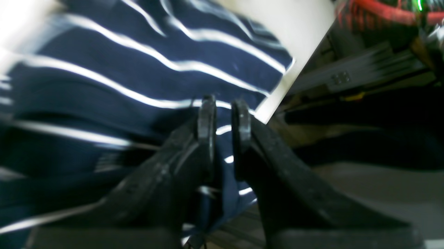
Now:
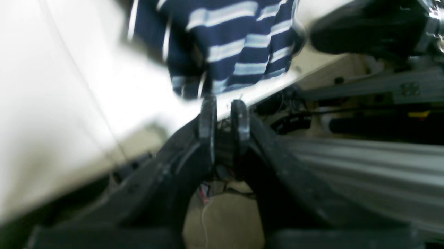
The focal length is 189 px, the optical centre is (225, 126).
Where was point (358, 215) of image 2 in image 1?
on the gripper
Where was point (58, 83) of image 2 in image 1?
out of view
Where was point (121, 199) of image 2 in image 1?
on the gripper
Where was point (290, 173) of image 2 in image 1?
on the gripper
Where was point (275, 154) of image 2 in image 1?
on the gripper
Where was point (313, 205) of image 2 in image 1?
on the gripper
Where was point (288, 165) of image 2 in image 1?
on the gripper
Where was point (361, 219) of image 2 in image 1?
on the gripper
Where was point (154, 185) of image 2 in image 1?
on the gripper
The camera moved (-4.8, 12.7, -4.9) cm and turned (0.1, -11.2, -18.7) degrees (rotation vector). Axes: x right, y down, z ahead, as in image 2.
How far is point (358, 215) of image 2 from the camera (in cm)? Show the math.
In image 1: it moves with the camera, so can't triangulate
Depth by eye ≈ 4.9 cm
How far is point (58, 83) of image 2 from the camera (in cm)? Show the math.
In image 1: out of view, so can't triangulate
Depth by eye ≈ 16.4 cm
